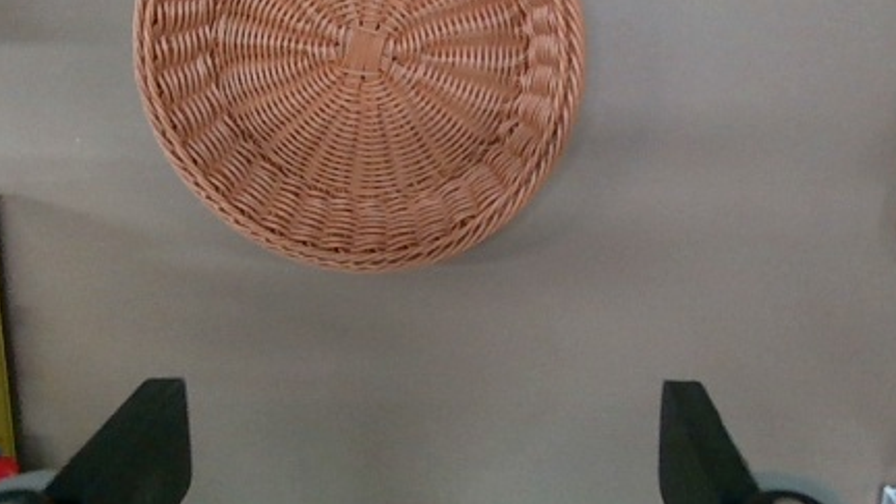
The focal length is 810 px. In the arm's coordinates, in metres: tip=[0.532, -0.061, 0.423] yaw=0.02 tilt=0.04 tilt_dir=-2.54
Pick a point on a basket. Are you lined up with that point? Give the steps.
Basket: at (357, 15)
Spot straight below the gripper: (491, 100)
Gap right in the image ≈ -0.091 m
Gap up in the image ≈ 0.059 m
Image right, in the arm's axes = (cos(yaw), sin(yaw)) = (cos(0.02), sin(0.02)) = (1.000, 0.020)
Image up, in the arm's axes = (-sin(yaw), cos(yaw)) = (-0.020, 1.000)
Move = gap right × image right + gap up × image up = -0.091 × (1.000, 0.020) + 0.059 × (-0.020, 1.000) = (-0.092, 0.057) m
Goal = tip + move = (0.532, -0.061) + (-0.092, 0.057) = (0.440, -0.004) m
Distance to move = √((-0.092)² + 0.057²) = 0.108 m
Lined up (within 0.02 m)? 0.108 ≥ 0.02, so no
